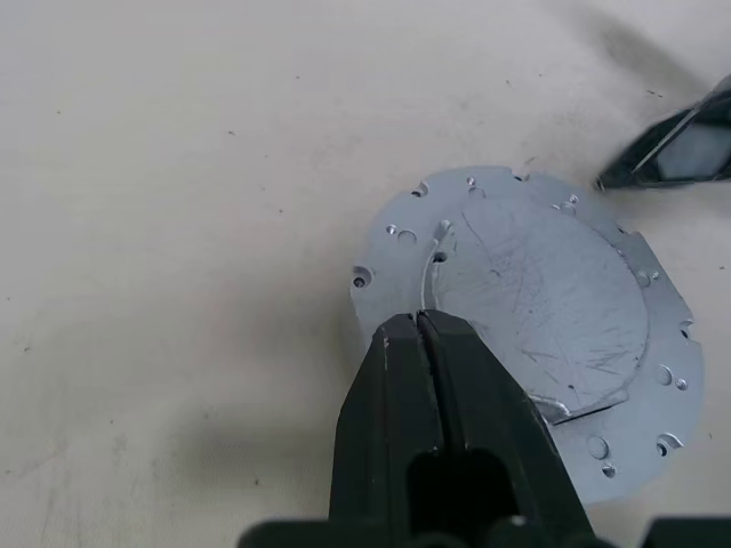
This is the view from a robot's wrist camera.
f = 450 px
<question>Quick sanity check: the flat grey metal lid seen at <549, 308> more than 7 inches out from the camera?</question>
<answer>Nope.</answer>
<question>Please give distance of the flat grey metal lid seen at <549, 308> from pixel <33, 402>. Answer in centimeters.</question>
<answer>Approximately 12.9 centimeters.</answer>
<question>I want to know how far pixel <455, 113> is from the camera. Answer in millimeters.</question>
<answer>Approximately 188 millimeters.</answer>
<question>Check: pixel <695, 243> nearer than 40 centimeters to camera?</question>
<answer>Yep.</answer>
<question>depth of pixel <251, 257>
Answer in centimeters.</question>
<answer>Approximately 13.9 centimeters.</answer>
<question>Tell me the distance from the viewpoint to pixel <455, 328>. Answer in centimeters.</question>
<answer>Approximately 9.3 centimeters.</answer>
